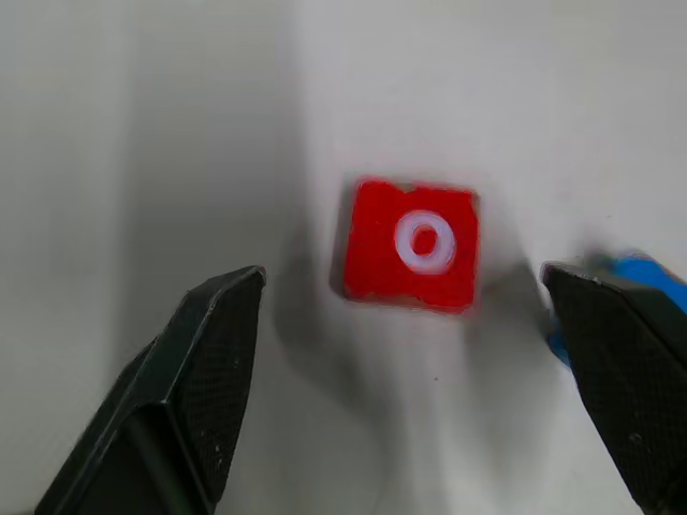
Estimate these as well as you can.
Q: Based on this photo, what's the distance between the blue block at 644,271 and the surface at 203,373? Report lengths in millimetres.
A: 107 mm.
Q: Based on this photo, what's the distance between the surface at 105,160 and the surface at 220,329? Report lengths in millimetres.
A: 81 mm.
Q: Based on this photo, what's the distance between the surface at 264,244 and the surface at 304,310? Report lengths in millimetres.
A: 22 mm.
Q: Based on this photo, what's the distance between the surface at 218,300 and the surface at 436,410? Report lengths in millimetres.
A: 63 mm.
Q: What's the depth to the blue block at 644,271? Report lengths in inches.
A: 4.2 in.
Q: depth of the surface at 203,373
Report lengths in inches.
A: 2.6 in.
